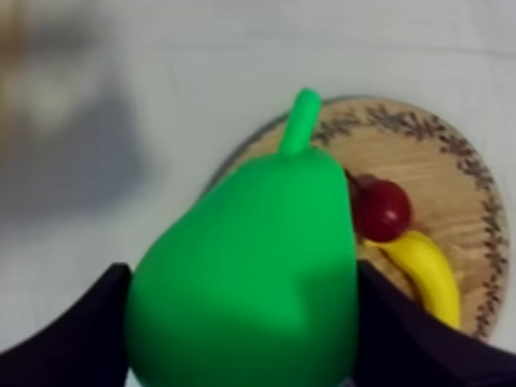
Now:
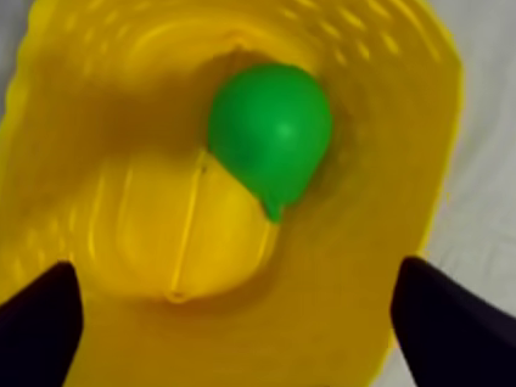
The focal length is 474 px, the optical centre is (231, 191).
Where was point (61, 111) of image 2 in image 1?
out of view
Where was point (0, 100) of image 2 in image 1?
out of view
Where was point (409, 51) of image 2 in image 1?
out of view
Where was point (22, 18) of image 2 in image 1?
out of view
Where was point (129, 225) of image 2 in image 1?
out of view
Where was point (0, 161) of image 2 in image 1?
out of view
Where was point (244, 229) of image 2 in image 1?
out of view
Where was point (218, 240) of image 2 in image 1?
out of view
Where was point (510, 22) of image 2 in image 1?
out of view
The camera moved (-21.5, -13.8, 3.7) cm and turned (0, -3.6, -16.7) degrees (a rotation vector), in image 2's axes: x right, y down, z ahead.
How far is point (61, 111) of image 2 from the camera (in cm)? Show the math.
Match in image 1: out of view, so can't triangulate
Depth ≈ 20.8 cm
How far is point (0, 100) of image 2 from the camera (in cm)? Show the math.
Match in image 1: out of view, so can't triangulate
Depth ≈ 26.3 cm
